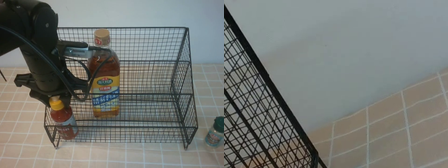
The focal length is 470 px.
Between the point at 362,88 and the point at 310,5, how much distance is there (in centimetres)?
12.9

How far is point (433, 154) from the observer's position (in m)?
0.466

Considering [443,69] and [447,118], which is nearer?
[447,118]

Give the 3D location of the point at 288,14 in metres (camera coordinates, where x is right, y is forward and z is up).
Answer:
(-0.056, 0.565, 0.083)

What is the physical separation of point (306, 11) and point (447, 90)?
18.9 cm

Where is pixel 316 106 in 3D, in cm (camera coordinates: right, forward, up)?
(-2.6, 62.7, -3.0)

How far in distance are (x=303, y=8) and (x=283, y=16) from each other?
0.083 feet

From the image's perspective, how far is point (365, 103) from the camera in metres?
0.624

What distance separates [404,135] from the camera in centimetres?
52.1

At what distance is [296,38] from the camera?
0.579 meters

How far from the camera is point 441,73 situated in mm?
594

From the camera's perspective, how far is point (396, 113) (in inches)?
22.51

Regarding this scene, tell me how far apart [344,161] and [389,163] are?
0.222 feet

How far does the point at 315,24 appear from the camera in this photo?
0.570 metres

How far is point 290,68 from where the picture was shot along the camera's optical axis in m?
0.600

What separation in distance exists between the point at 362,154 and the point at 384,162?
0.043 m

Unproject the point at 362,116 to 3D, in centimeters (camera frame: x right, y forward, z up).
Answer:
(3.3, 60.8, -4.2)

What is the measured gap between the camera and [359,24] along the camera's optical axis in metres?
0.569

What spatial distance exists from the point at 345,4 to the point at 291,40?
0.263 ft
